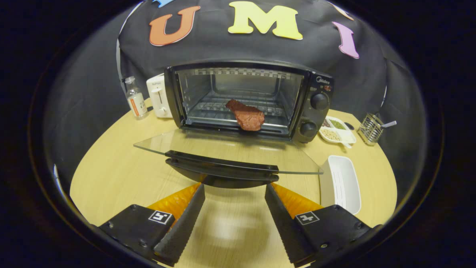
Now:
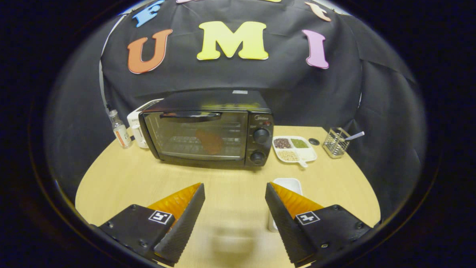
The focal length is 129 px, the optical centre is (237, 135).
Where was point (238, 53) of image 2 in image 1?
[272, 31]
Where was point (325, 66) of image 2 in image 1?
[356, 56]
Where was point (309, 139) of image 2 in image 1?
[345, 123]
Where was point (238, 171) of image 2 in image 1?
[282, 145]
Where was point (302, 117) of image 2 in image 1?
[333, 102]
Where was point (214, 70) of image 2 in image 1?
[245, 44]
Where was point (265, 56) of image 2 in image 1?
[300, 37]
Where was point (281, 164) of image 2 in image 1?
[324, 143]
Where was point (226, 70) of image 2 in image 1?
[259, 45]
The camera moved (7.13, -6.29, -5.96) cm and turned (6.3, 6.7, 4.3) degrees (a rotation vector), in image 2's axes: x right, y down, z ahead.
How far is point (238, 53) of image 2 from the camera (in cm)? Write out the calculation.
Same point in image 1: (272, 31)
Lens distortion: too large to triangulate
Estimated depth ~ 50.8 cm
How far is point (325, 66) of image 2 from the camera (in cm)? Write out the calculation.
Same point in image 1: (356, 56)
Lens distortion: too large to triangulate
Estimated depth ~ 48.3 cm
